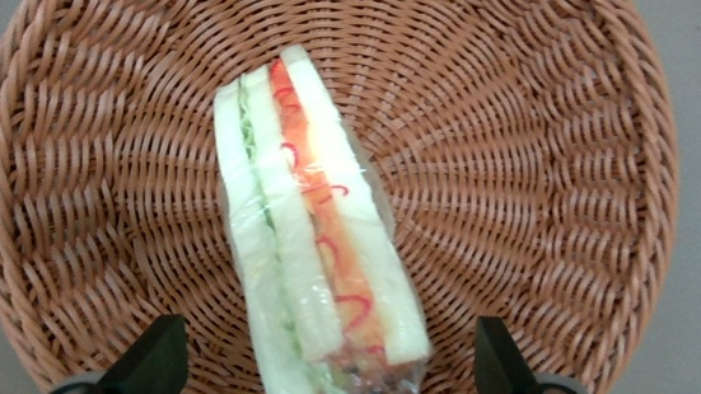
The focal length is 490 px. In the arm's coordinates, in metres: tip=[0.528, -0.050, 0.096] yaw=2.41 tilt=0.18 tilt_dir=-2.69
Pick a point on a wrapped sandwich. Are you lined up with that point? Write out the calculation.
Wrapped sandwich: pixel (312, 252)
Going straight down, the gripper lands at: (334, 325)
Gap right in the image ~ -0.006 m
Gap up in the image ~ 0.027 m
Image right, in the arm's axes = (cos(yaw), sin(yaw)) = (cos(2.41), sin(2.41)) = (-0.744, 0.668)
Image up, in the arm's axes = (-sin(yaw), cos(yaw)) = (-0.668, -0.744)
Move = gap right * image right + gap up * image up = -0.006 * (-0.744, 0.668) + 0.027 * (-0.668, -0.744) = (-0.014, -0.024) m
New position = tip + move = (0.528, -0.050) + (-0.014, -0.024) = (0.514, -0.074) m
Distance to move = sqrt((-0.014)**2 + (-0.024)**2) = 0.028 m
Lined up (within 0.02 m)? 0.028 >= 0.02, so no
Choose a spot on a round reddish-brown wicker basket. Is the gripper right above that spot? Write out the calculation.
Round reddish-brown wicker basket: pixel (520, 87)
Going straight down, the gripper lands at: (334, 325)
Gap right in the image ~ 0.095 m
Gap up in the image ~ 0.093 m
Image right, in the arm's axes = (cos(yaw), sin(yaw)) = (cos(2.41), sin(2.41)) = (-0.744, 0.668)
Image up, in the arm's axes = (-sin(yaw), cos(yaw)) = (-0.668, -0.744)
Move = gap right * image right + gap up * image up = 0.095 * (-0.744, 0.668) + 0.093 * (-0.668, -0.744) = (-0.133, -0.006) m
New position = tip + move = (0.528, -0.050) + (-0.133, -0.006) = (0.395, -0.056) m
Distance to move = sqrt((-0.133)**2 + (-0.006)**2) = 0.133 m
Lined up (within 0.02 m)? 0.133 >= 0.02, so no
